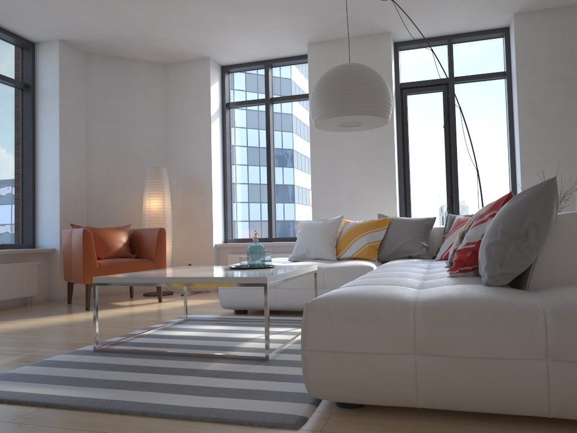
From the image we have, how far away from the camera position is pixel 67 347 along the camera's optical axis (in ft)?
10.2

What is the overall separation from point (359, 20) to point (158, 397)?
4656 millimetres

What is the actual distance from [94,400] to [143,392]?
193 millimetres

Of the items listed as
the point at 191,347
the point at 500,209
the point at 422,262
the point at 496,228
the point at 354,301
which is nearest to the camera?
the point at 354,301

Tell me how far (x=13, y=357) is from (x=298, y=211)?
4117mm

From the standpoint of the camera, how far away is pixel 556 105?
5.23 m

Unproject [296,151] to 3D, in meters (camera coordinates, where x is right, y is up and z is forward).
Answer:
(0.10, 0.85, 6.55)

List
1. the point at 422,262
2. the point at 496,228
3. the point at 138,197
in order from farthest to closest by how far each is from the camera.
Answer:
the point at 138,197, the point at 422,262, the point at 496,228

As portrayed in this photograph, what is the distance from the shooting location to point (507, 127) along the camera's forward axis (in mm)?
5742

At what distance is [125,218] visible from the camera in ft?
20.7

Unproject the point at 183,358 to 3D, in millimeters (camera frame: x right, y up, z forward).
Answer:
(-567, -765, 2698)

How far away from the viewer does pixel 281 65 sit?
21.8 feet

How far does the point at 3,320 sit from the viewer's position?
169 inches

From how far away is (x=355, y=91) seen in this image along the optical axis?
335 centimetres

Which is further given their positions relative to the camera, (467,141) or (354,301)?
(467,141)

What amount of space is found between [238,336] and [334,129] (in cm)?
169

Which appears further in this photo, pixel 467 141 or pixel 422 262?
pixel 467 141

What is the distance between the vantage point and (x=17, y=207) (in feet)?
18.6

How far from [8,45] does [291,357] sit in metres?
5.11

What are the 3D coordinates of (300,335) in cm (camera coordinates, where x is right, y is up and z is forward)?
(7, -76, 317)

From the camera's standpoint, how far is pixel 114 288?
6179 millimetres

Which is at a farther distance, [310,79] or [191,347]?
[310,79]

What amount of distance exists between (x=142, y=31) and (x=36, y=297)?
3162mm
